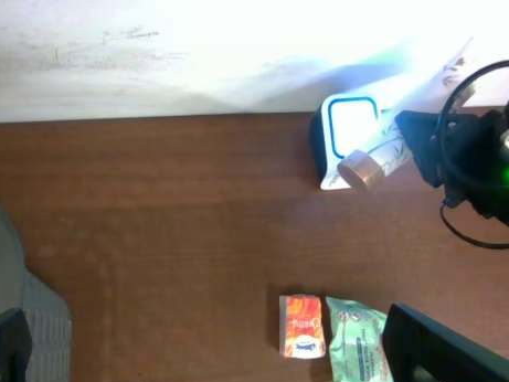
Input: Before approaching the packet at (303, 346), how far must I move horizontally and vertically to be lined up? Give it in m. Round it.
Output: 0.12 m right; 0.30 m down
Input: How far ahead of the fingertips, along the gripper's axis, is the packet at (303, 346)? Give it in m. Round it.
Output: 0.26 m
